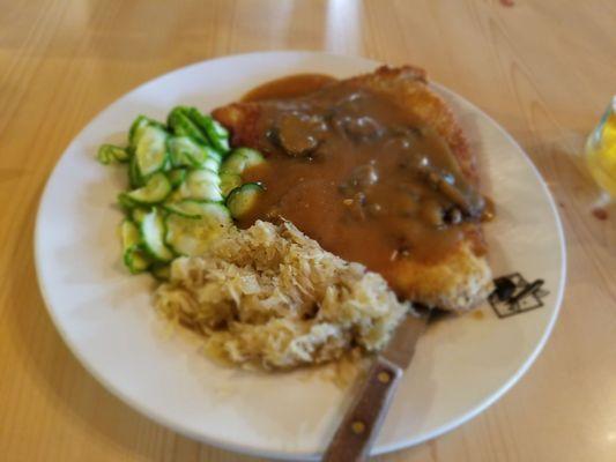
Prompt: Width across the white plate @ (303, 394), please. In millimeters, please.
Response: 273 mm.

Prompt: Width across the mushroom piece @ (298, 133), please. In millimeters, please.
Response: 28 mm.

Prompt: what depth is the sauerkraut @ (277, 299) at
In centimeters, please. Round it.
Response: 39 cm.

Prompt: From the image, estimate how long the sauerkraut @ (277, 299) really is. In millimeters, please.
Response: 136 mm.

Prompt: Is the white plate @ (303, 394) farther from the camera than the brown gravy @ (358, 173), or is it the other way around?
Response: The white plate.

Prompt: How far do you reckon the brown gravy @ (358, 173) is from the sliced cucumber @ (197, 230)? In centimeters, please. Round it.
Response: 9 cm.

